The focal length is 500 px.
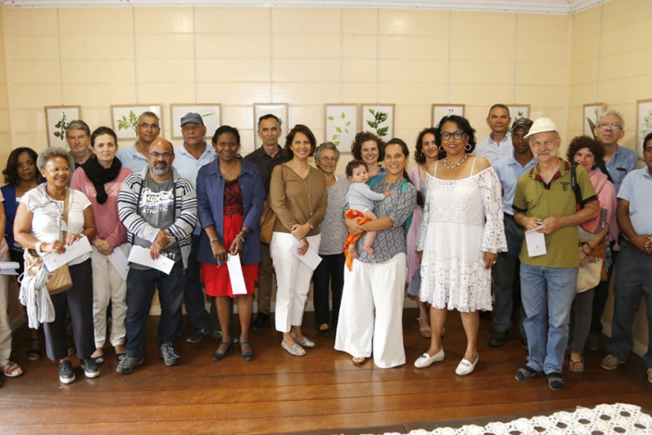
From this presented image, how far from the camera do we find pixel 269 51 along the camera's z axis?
4.99 meters

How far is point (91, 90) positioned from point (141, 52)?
0.62 meters

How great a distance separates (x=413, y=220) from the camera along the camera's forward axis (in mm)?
4110

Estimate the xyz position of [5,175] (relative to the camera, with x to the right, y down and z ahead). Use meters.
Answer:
(-2.56, -0.34, 3.94)

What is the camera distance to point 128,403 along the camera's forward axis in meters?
3.27

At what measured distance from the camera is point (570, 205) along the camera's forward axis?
3.38 m

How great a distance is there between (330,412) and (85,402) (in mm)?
1622

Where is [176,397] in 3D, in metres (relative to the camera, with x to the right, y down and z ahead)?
(-1.01, 1.21, 3.35)

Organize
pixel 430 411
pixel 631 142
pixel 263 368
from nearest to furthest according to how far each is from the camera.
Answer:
1. pixel 430 411
2. pixel 263 368
3. pixel 631 142

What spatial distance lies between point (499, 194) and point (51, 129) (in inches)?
165

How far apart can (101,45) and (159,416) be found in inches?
142

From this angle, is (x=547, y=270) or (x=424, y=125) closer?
(x=547, y=270)

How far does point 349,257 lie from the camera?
3.77 metres

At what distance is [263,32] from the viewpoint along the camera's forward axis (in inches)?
195

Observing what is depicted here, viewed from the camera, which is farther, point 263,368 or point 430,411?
point 263,368

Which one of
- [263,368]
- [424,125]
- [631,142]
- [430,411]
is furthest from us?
[424,125]

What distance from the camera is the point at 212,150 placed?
172 inches

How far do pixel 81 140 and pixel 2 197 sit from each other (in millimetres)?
743

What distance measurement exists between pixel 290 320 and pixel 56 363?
186 cm

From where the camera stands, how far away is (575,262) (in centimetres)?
344

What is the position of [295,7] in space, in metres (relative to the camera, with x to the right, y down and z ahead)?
(-0.30, -2.07, 4.94)

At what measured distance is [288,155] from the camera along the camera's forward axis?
4049 millimetres

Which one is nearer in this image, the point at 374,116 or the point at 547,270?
the point at 547,270
